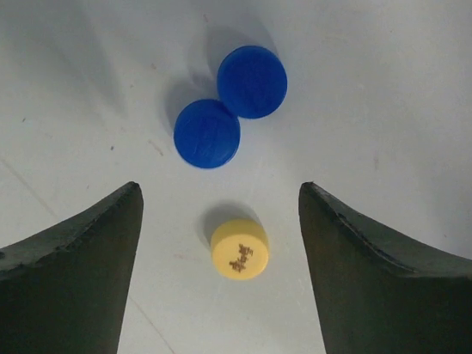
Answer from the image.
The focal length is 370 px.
Measured directly from the gripper's fingertips, is the yellow cap at [240, 241] at most 0.02 m away?
no
Up or down: where is the yellow cap at [240, 241] in the image relative to the small blue cap at [206, 134]?
down
